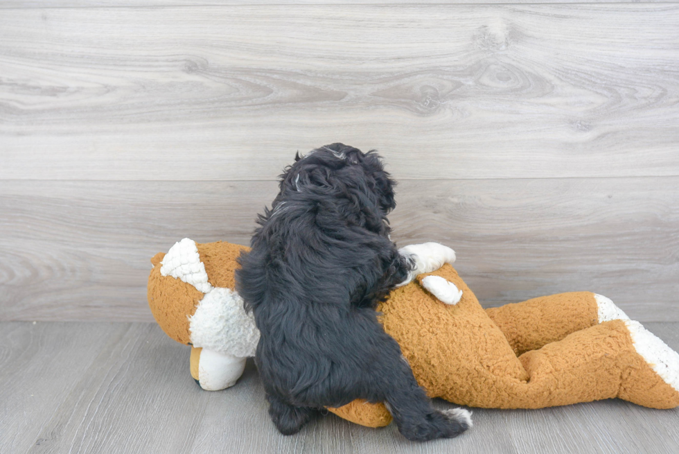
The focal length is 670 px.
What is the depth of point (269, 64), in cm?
93.8
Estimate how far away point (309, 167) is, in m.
0.742
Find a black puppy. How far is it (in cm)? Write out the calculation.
Position in the image: (335, 295)
Endpoints: (312, 152), (352, 399)
Apparent span = √((352 - 312)² + (399 - 152)²) = 250 px
Real span ≈ 27.0 cm
Distance from the camera = focal length · real span / apparent span = 670 · 27.0 / 250 = 72.4 cm
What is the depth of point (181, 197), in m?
0.992
